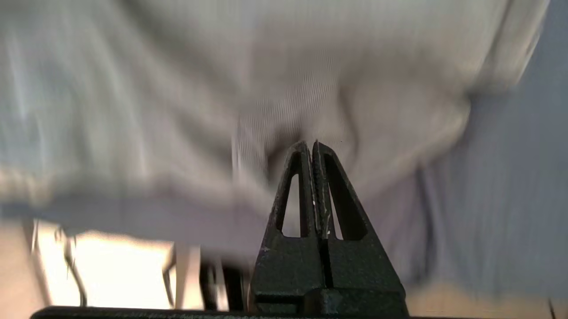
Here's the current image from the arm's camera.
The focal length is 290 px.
**Question:** Estimate the camera's range to the spot at pixel 223,75.
**Answer:** 21.0 cm.

**Question:** quick q: the spot at pixel 377,112 under 10 cm from the cam?
**Answer:** No.

**Question:** Would you say the spot at pixel 498,163 lies more than 34 cm from where the camera is?
**Answer:** No.

**Question:** Determine whether the spot at pixel 418,185 is located at a distance greater than 30 cm from the camera.
**Answer:** No.

